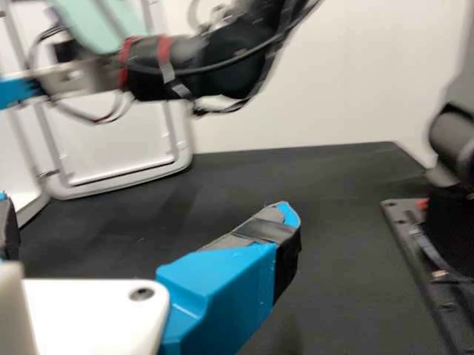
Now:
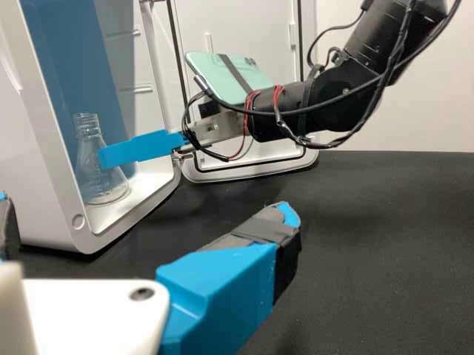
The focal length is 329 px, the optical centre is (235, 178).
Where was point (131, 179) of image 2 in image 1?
out of view
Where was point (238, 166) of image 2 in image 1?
[109, 177]
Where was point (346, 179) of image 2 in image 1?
[213, 179]
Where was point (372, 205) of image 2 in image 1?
[226, 201]
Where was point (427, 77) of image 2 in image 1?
[274, 83]
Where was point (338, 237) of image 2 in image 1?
[190, 234]
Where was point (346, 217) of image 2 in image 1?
[203, 214]
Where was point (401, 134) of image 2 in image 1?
[261, 134]
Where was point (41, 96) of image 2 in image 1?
out of view
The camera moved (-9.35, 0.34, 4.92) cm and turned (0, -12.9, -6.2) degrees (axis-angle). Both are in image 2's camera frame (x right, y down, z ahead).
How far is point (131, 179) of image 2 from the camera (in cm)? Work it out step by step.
Match in image 1: out of view, so can't triangulate
Estimated depth ~ 61.6 cm
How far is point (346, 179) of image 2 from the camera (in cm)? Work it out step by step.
Match in image 1: (213, 179)
Lens distortion: small
With the camera's turn undone = (213, 179) rotated by (0, 12.9, 6.2) degrees = (287, 181)
Disparity in x = 287 - 346 = -59 px
Pixels from centre = 287 - 235 = 52 px
Depth = (focal length * move right - pixels from centre * move ahead) / disparity = (329 * (-9.35) - 52 * 4.92) / (-59) = (-3076.15 - 255.84) / (-59) = -3331.99 / (-59) = 56.5 cm
